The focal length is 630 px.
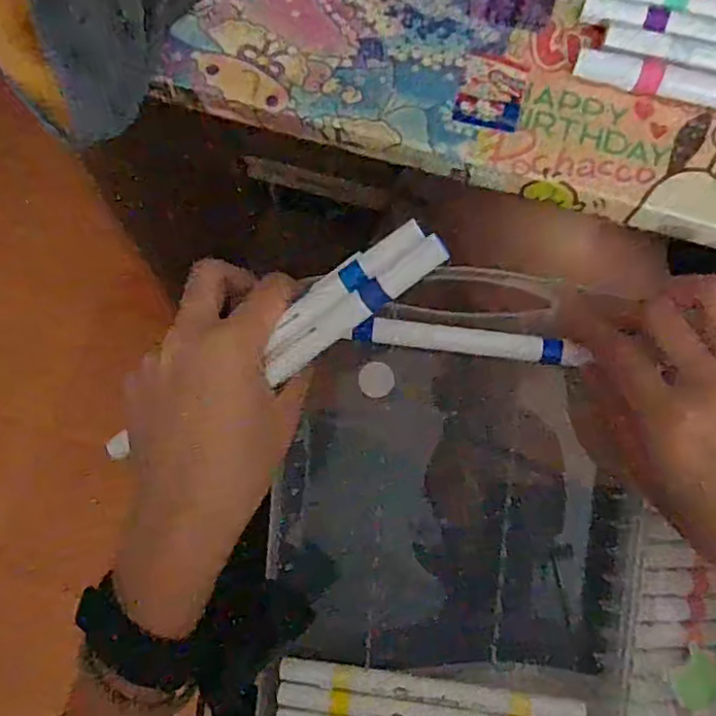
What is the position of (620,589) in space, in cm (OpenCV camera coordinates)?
(13.6, 12.0, 31.1)

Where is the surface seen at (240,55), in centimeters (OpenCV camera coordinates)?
(-5.6, -14.2, 31.5)

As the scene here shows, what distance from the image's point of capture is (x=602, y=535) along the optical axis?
0.316 meters

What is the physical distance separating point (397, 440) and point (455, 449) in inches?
1.29

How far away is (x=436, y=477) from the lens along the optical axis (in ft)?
1.130

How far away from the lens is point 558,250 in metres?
0.325

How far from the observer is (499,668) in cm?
32.4

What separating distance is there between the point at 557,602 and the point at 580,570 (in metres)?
0.021

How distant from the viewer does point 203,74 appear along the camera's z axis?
12.25 inches

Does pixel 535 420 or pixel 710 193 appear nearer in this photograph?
pixel 710 193

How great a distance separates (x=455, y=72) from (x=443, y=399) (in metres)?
0.159

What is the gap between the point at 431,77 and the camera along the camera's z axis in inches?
12.19

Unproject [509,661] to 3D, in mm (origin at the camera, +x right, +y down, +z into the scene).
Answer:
(82, 165, 324)

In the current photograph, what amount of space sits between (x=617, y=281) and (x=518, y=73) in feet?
0.360

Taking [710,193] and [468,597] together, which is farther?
[468,597]

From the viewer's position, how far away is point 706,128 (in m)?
0.300

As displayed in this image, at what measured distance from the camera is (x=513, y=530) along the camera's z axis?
1.094 ft

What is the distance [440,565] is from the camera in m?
0.339

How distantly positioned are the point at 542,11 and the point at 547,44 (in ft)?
0.061

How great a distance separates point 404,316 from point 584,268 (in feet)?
0.307
